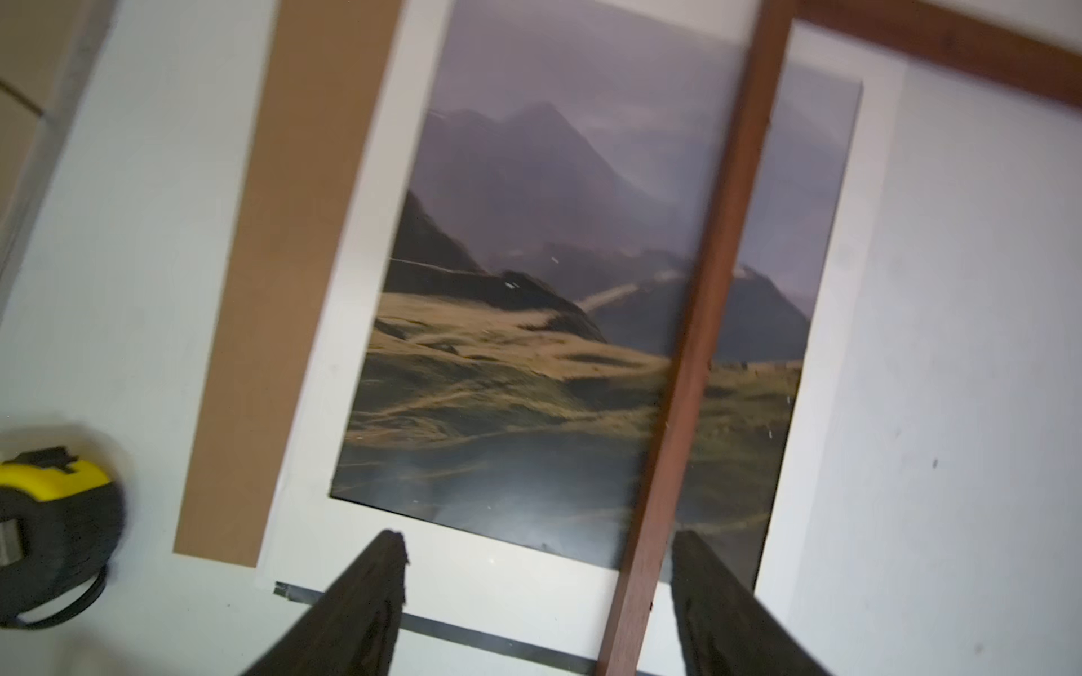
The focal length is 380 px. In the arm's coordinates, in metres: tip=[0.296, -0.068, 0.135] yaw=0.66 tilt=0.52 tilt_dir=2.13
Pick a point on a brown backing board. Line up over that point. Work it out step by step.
Brown backing board: at (245, 293)
Going straight down, the gripper lands at: (523, 442)
Gap right in the image ~ -0.162 m
Gap up in the image ~ 0.081 m
Image right, in the arm's axes = (cos(yaw), sin(yaw)) = (cos(0.66), sin(0.66)) = (0.790, 0.613)
Image up, in the arm's axes = (-sin(yaw), cos(yaw)) = (-0.613, 0.790)
Move = gap right * image right + gap up * image up = -0.162 * (0.790, 0.613) + 0.081 * (-0.613, 0.790) = (-0.178, -0.035) m
New position = tip + move = (0.296, -0.068) + (-0.178, -0.035) = (0.118, -0.103) m
Distance to move = sqrt((-0.178)**2 + (-0.035)**2) = 0.181 m
Already lined up (within 0.02 m)? 0.181 >= 0.02, so no
